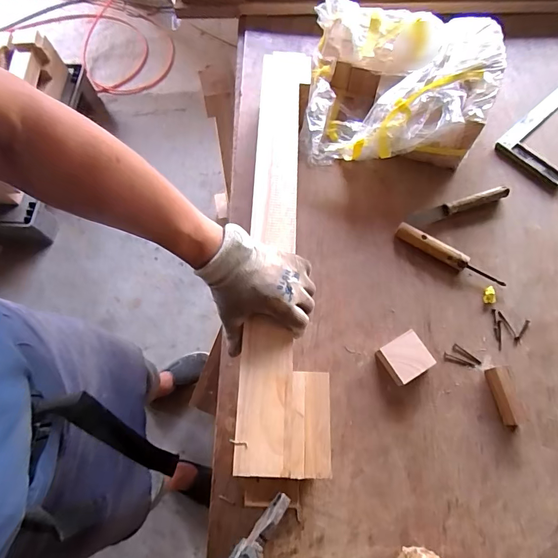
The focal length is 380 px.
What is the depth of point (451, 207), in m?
0.646
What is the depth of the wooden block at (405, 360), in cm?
56.1
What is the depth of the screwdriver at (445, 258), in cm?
62.2
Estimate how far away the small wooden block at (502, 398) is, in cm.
53.7
